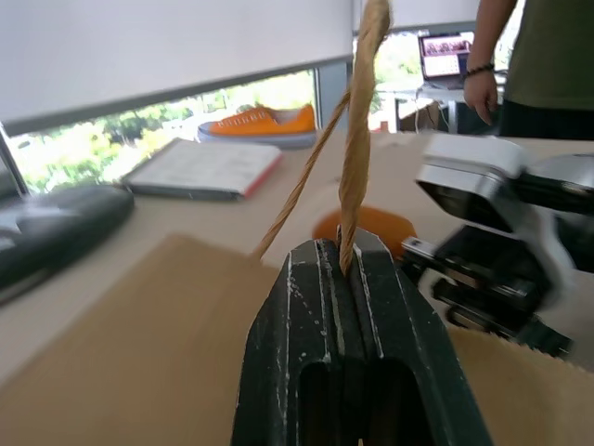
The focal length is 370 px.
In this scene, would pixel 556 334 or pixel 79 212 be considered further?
pixel 79 212

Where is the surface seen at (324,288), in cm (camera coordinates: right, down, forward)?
(0.5, 1.2, 6.8)

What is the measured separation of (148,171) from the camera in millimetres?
586

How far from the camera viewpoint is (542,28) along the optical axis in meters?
0.85

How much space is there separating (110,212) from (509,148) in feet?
1.45

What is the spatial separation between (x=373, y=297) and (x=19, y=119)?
0.79 metres

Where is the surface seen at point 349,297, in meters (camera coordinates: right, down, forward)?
(0.010, 0.014, 0.068)

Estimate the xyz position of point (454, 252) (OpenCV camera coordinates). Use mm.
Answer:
(88, 16, 203)

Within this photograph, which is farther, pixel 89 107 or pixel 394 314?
pixel 89 107

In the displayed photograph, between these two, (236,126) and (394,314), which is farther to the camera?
(236,126)

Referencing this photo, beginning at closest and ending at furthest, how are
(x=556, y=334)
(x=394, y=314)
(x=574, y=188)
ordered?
(x=394, y=314) < (x=574, y=188) < (x=556, y=334)

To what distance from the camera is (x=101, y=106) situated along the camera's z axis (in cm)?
75.6

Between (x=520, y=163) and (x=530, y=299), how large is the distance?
0.231 feet

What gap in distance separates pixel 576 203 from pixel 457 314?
0.289ft

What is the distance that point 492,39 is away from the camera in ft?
3.06

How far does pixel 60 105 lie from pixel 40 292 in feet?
1.59

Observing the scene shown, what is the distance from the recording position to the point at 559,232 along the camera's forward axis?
194 millimetres

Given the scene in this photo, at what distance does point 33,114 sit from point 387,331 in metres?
0.81

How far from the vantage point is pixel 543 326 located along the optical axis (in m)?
0.19

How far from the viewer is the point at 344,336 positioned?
2.40 inches

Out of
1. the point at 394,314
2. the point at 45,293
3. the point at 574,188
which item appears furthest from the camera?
the point at 45,293

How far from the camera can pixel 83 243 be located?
1.370ft

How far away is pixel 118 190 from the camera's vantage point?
0.52 meters
